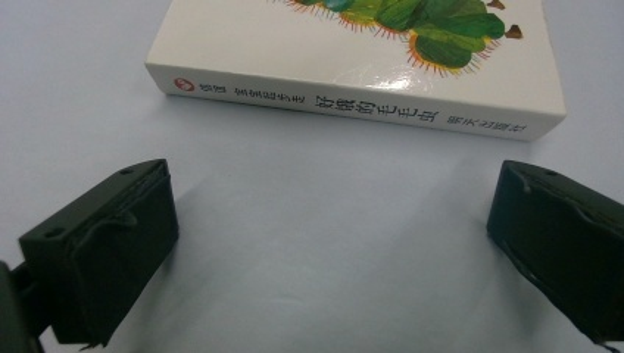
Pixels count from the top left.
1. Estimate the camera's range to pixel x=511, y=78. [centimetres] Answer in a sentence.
Pixel x=511, y=78 sits about 10.7 cm away.
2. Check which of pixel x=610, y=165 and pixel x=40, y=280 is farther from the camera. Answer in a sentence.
Pixel x=610, y=165 sits farther back.
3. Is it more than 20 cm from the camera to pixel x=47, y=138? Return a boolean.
false
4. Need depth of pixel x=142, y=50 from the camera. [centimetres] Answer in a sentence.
Its depth is about 12.6 cm.
